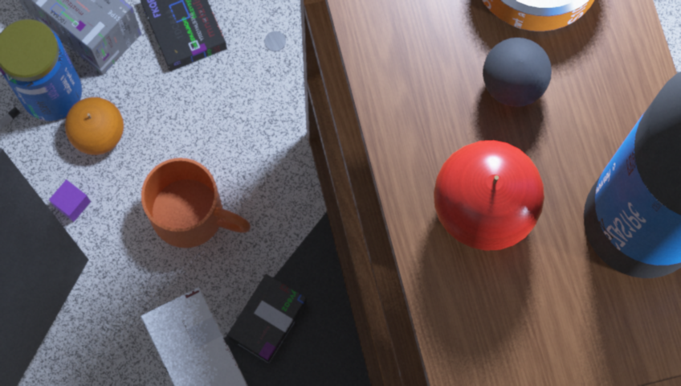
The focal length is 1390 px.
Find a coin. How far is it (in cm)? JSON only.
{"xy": [275, 41], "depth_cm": 152.5}
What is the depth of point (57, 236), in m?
1.25
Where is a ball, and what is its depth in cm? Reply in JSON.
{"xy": [516, 71], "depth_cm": 86.2}
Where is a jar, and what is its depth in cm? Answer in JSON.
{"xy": [38, 69], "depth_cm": 136.9}
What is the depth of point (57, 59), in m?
1.39
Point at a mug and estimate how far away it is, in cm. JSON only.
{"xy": [186, 203], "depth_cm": 147.4}
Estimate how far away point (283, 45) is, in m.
1.52
